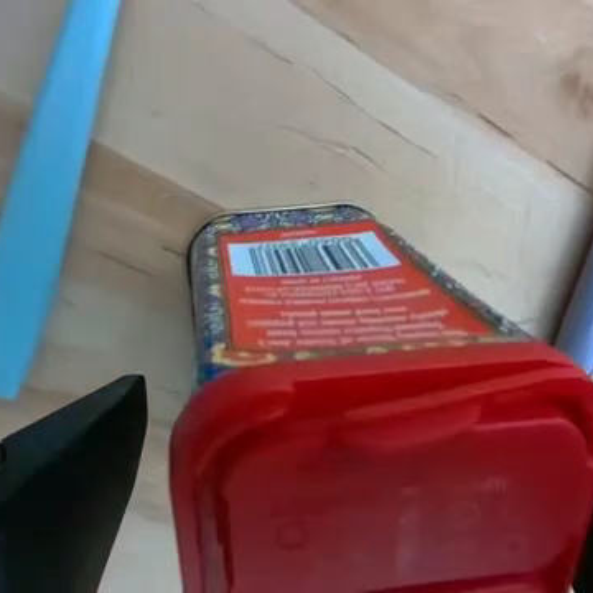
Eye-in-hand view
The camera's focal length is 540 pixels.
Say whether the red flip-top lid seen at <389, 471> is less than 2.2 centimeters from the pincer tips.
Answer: no
